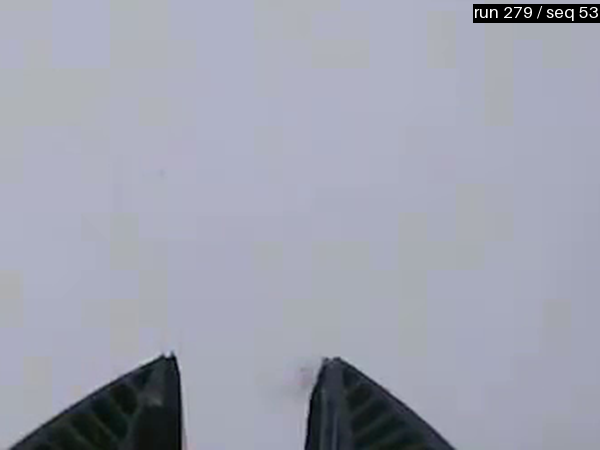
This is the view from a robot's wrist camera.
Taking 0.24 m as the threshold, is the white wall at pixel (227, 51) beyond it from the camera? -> yes
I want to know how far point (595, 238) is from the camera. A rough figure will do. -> 0.36 m
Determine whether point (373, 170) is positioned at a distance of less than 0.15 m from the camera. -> no
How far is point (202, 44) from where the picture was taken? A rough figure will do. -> 0.35 m
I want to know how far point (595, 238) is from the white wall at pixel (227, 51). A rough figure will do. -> 0.17 m
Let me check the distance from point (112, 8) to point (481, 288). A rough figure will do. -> 0.20 m
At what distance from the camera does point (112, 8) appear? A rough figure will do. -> 0.35 m
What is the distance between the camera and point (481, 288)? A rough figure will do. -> 0.37 m
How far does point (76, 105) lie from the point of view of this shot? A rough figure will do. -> 0.37 m
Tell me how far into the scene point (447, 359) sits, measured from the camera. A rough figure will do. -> 0.39 m
